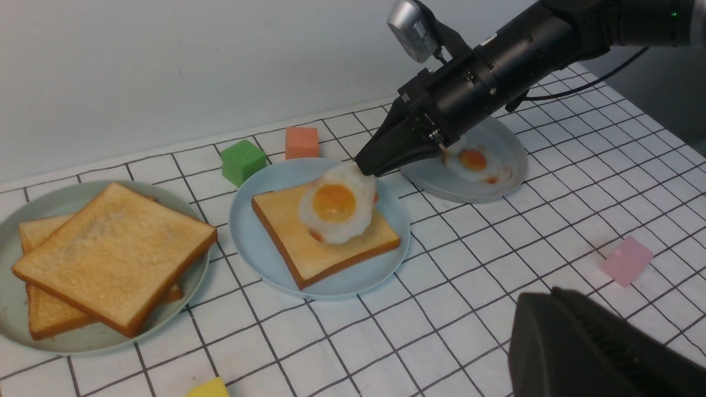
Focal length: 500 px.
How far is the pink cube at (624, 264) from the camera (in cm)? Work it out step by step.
Actual span ≈ 5.2 cm
Edges: (612, 278), (642, 245)
Apparent span = √((642 − 612)² + (278 − 245)²) = 45 px
Distance from the camera = focal length × actual span ÷ apparent span = 500 × 5.2 ÷ 45 = 57.8 cm
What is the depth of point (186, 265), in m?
0.449
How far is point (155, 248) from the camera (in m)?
0.448
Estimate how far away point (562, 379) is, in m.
0.085
